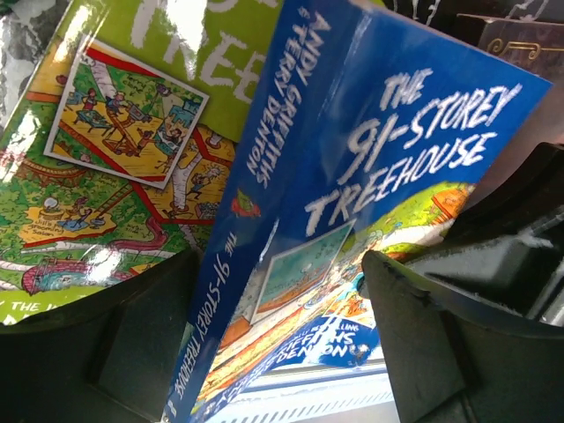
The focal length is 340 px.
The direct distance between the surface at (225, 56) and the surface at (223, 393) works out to 14 cm.
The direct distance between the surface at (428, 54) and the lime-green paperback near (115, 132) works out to 9 cm.
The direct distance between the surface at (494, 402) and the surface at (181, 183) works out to 11 cm.
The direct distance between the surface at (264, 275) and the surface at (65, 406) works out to 6 cm.
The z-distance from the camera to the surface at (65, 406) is 6 cm.
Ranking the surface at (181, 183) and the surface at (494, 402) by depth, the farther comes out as the surface at (181, 183).
